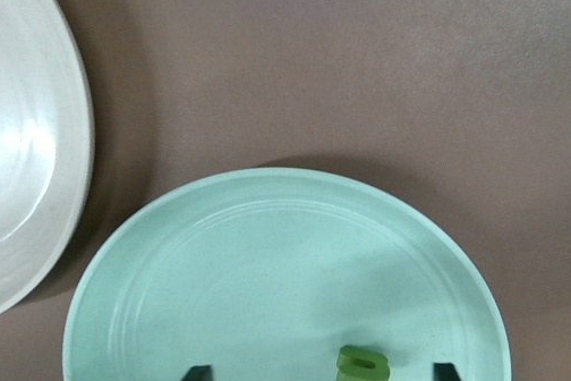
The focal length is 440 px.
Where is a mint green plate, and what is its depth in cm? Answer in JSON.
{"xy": [193, 284], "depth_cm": 20.7}
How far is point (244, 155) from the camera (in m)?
0.199
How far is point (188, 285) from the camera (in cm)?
20.7
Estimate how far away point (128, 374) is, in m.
0.212
